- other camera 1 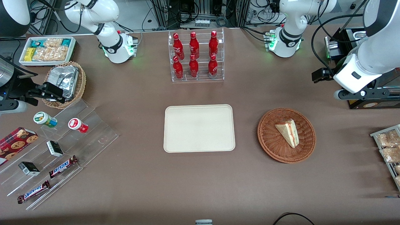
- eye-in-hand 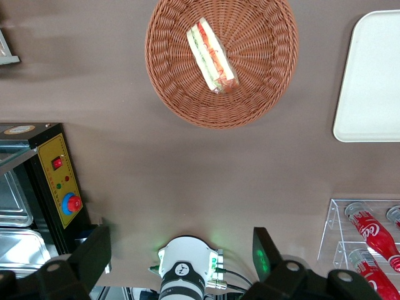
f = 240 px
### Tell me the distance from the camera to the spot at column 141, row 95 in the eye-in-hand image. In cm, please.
about 56.7 centimetres

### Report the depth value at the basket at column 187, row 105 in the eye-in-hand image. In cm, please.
about 53.9 centimetres

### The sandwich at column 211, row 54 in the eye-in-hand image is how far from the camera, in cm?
about 42.9 centimetres

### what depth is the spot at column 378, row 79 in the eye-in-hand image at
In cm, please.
about 50.8 centimetres

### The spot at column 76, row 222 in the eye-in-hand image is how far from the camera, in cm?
about 67.8 centimetres

